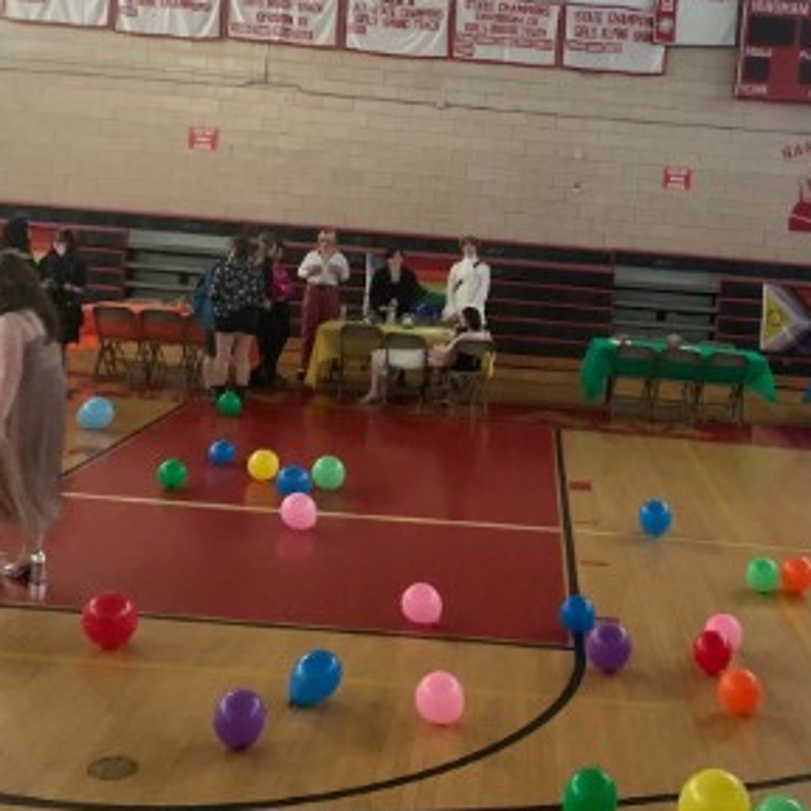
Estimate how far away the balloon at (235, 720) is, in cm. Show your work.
Edges: (239, 688), (239, 752)
Actual size ≈ 22.4 cm
Apparent size = 752 - 688 = 64 px
Focal length ≈ 1250 px
Distance from the camera = focal length · actual size / apparent size = 1250 · 22.4 / 64 = 437.5 cm
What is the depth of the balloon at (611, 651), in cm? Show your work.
Edges: (610, 619), (610, 676)
Actual size ≈ 24.5 cm
Apparent size = 676 - 619 = 57 px
Distance from the camera = focal length · actual size / apparent size = 1250 · 24.5 / 57 = 537.3 cm
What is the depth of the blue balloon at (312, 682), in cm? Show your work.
Edges: (315, 649), (315, 707)
Actual size ≈ 22.4 cm
Apparent size = 707 - 649 = 58 px
Distance from the camera = focal length · actual size / apparent size = 1250 · 22.4 / 58 = 482.8 cm
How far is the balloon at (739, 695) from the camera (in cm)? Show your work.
Edges: (739, 666), (739, 717)
Actual size ≈ 20.6 cm
Apparent size = 717 - 666 = 51 px
Distance from the camera = focal length · actual size / apparent size = 1250 · 20.6 / 51 = 504.9 cm
